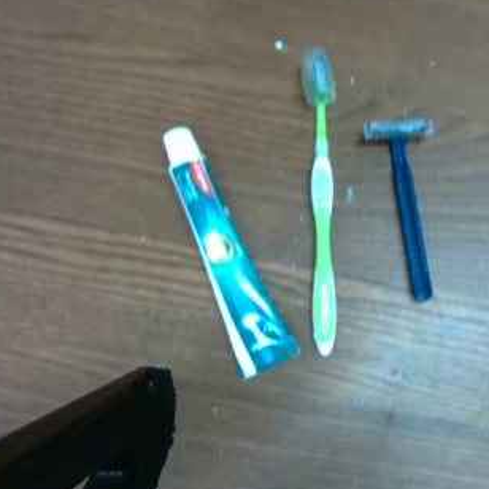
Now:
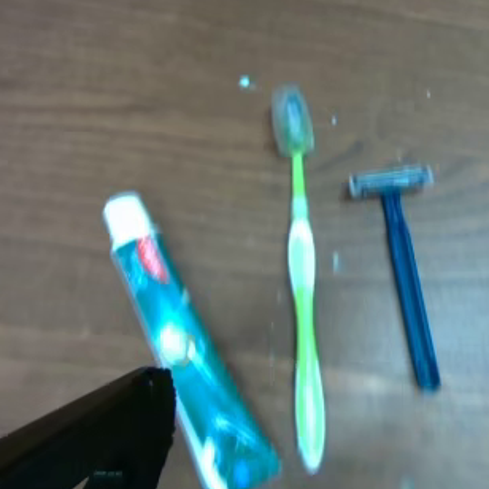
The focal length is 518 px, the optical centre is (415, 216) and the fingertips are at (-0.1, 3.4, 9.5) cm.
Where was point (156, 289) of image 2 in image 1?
[204, 202]
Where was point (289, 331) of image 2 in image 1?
[310, 245]
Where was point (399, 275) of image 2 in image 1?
[401, 207]
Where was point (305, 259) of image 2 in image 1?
[325, 189]
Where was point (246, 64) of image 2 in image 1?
[281, 30]
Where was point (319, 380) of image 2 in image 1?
[333, 284]
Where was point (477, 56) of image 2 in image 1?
[475, 34]
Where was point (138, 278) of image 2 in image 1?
[191, 191]
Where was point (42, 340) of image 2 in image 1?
[109, 241]
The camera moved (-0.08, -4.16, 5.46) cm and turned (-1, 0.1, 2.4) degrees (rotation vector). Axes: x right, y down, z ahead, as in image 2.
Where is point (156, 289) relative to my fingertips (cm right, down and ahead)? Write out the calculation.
In image 1: (204, 202)
Lens distortion: small
With the camera's turn undone = (204, 202) rotated by (1, -0.1, -2.4) degrees = (202, 202)
Shift in y = 202 - 289 = -87 px
Pixels from centre = 202 - 216 = -14 px
Depth = (focal length * move down - pixels from centre * move ahead) / shift = (518 * (-4.16) - (-14) * 5.46) / (-87) = (-2154.88 - (-76.44)) / (-87) = -2078.44 / (-87) = 23.9 cm
Right of the camera = (x - centre x) * depth / focal length = (156 - 415) * 23.9 / 518 = -11.9 cm
Down from the camera = (y - centre y) * depth / focal length = (289 - 216) * 23.9 / 518 = 3.4 cm
From the fingertips = (right, down, depth) - fingertips = (-11.9, 3.4, 23.9) - (-0.1, 3.4, 9.5) = (-11.8, 0.0, 14.4) cm
Between the fingers? no
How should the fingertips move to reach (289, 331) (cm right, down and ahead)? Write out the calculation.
In image 1: (310, 245)
Lens distortion: small
With the camera's turn undone = (310, 245) rotated by (1, -0.1, -2.4) degrees = (310, 240)
Shift in y = 240 - 331 = -91 px
Pixels from centre = 240 - 216 = 24 px
Depth = (focal length * move down - pixels from centre * move ahead) / shift = (518 * (-4.16) - 24 * 5.46) / (-91) = (-2154.88 - 131.04) / (-91) = -2285.92 / (-91) = 25.1 cm
Right of the camera = (x - centre x) * depth / focal length = (289 - 415) * 25.1 / 518 = -6.1 cm
Down from the camera = (y - centre y) * depth / focal length = (331 - 216) * 25.1 / 518 = 5.6 cm
From the fingertips = (right, down, depth) - fingertips = (-6.1, 5.6, 25.1) - (-0.1, 3.4, 9.5) = (-6.0, 2.2, 15.6) cm
Between the fingers? no
